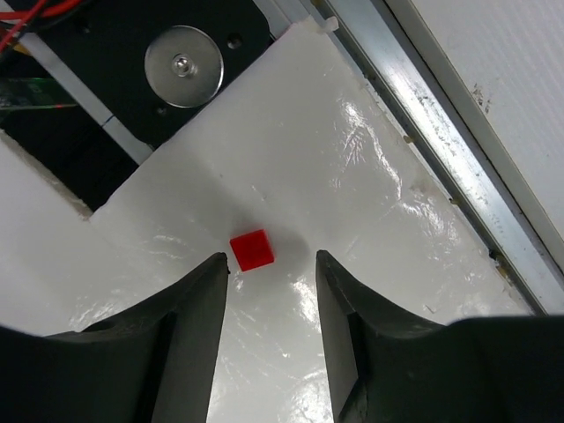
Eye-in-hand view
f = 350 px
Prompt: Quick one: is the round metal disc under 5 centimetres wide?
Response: yes

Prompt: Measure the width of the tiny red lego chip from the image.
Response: approximately 1.7 centimetres

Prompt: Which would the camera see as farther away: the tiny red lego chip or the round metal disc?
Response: the tiny red lego chip

